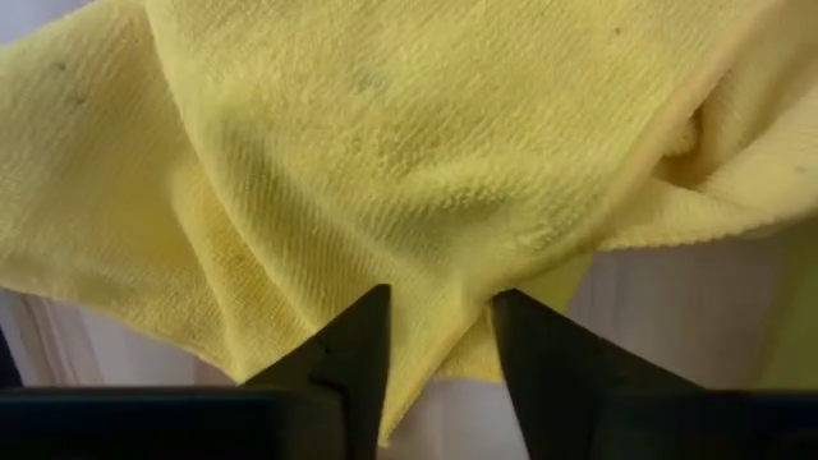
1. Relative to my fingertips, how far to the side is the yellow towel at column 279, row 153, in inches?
1.7 inches to the left
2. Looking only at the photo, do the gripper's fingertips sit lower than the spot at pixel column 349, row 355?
no
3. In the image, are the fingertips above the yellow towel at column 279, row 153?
no
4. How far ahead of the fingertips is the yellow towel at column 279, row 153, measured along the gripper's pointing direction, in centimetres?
0.9 centimetres
